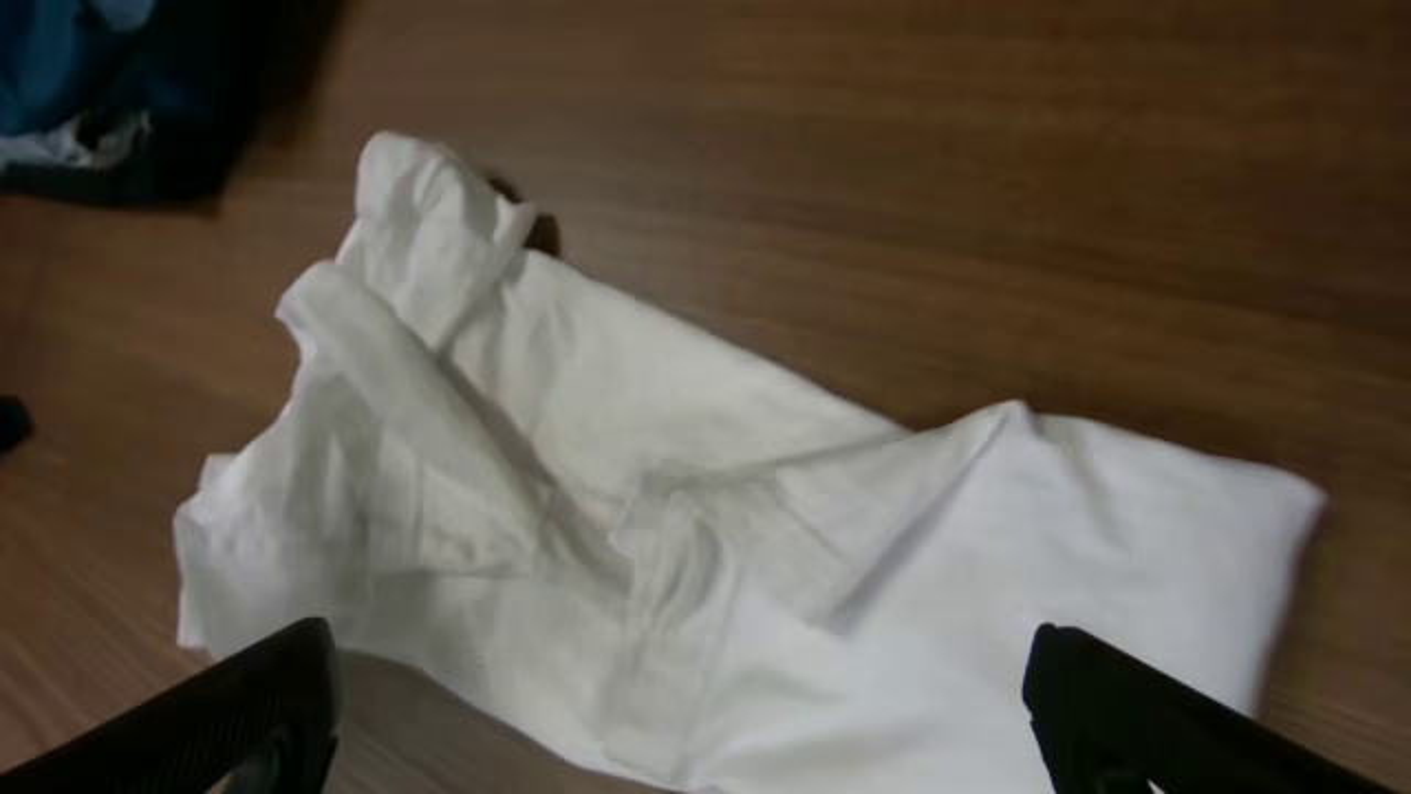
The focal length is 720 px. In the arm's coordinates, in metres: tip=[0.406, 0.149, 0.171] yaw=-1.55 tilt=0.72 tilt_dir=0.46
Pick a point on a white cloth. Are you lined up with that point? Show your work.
White cloth: at (728, 581)
Going straight down, the gripper lands at: (867, 589)
Gap right in the picture ≈ -0.054 m
Gap up in the picture ≈ 0.002 m
Picture right, in the arm's axes = (cos(yaw), sin(yaw)) = (cos(-1.55), sin(-1.55)) = (0.021, -1.000)
Picture up, in the arm's axes = (-sin(yaw), cos(yaw)) = (1.000, 0.021)
Move = gap right · picture right + gap up · picture up = -0.054 · (0.021, -1.000) + 0.002 · (1.000, 0.021) = (0.001, 0.054) m
Target = tip + move = (0.406, 0.149) + (0.001, 0.054) = (0.407, 0.203) m
Distance to move = √(0.001² + 0.054²) = 0.054 m
Lined up (within 0.02 m)? 0.054 ≥ 0.02, so no
